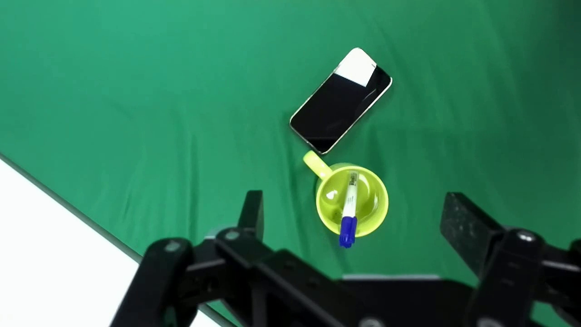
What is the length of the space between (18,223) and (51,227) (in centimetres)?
5.3

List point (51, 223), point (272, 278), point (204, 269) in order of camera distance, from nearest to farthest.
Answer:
point (272, 278) < point (204, 269) < point (51, 223)

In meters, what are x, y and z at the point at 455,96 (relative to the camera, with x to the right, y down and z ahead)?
(0.232, -0.098, 0.473)

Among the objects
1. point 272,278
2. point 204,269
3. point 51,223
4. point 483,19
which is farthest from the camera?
point 51,223

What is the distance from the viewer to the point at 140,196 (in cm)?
50.7

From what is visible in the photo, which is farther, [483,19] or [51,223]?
[51,223]

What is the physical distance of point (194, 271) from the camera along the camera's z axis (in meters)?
0.109

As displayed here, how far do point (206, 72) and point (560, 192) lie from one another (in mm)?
537

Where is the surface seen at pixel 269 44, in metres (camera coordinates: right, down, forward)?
(-0.033, -0.174, 0.480)

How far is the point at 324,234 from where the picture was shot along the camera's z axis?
49.8cm

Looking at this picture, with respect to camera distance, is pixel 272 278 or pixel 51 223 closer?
pixel 272 278

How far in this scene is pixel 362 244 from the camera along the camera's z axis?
0.496m

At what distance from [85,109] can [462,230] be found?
537mm

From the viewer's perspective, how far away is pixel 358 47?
1.551 ft

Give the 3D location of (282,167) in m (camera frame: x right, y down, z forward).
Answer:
(-0.015, 0.003, 0.493)

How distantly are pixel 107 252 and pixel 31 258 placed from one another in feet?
0.403

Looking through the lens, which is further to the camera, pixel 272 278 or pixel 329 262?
pixel 329 262

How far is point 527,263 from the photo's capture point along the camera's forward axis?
9.3 cm

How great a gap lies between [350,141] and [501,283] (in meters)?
0.407

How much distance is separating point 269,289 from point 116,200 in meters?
0.495

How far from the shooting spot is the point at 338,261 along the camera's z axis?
500 millimetres

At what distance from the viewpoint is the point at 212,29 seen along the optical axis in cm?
48.3

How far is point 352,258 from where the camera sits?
0.499 metres
